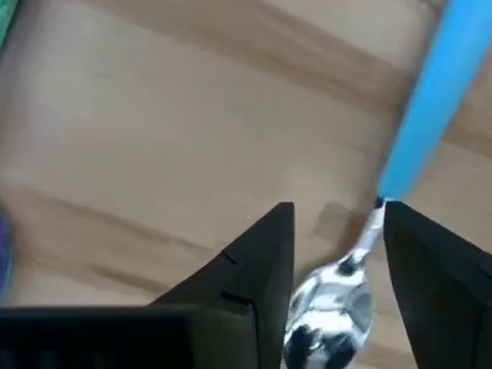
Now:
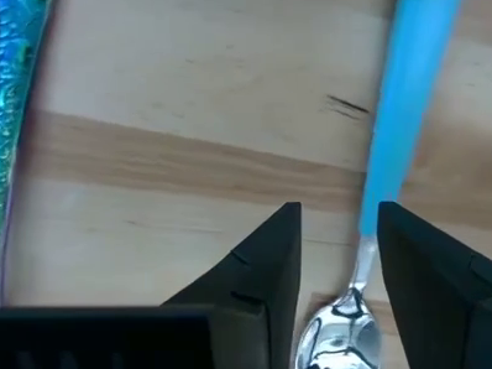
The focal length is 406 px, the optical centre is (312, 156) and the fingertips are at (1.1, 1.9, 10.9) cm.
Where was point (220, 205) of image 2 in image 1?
[249, 75]
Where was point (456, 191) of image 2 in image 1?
out of view
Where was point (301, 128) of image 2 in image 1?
[361, 7]
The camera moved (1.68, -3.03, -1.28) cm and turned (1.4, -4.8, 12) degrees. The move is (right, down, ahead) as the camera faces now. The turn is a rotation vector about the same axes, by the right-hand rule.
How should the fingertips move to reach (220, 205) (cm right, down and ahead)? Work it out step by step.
Same point in image 1: (249, 75)
Lens distortion: small
Without the rotation = (249, 75) rotated by (-1.4, 4.8, -12) degrees = (269, 97)
Shift in y = 97 - 205 = -108 px
Pixels from centre = 97 - 156 = -59 px
Depth = (focal length * move down - pixels from centre * move ahead) / shift = (406 * (-3.03) - (-59) * (-1.28)) / (-108) = (-1230.18 - 75.52) / (-108) = -1305.7 / (-108) = 12.1 cm
Right of the camera = (x - centre x) * depth / focal length = (220 - 312) * 12.1 / 406 = -2.7 cm
Down from the camera = (y - centre y) * depth / focal length = (205 - 156) * 12.1 / 406 = 1.5 cm
From the fingertips = (right, down, depth) - fingertips = (-2.7, 1.5, 12.1) - (1.1, 1.9, 10.9) = (-3.8, -0.4, 1.2) cm
Between the fingers? maybe
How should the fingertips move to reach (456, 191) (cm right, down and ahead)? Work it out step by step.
Same point in image 1: out of view, so can't triangulate
Depth by eye: about 12.7 cm
Right of the camera = (x - centre x) * depth / focal length = (456 - 312) * 12.7 / 406 = 4.5 cm
Down from the camera = (y - centre y) * depth / focal length = (191 - 156) * 12.7 / 406 = 1.1 cm
From the fingertips = (right, down, depth) - fingertips = (4.5, 1.1, 12.7) - (1.1, 1.9, 10.9) = (3.4, -0.8, 1.8) cm
Between the fingers? no
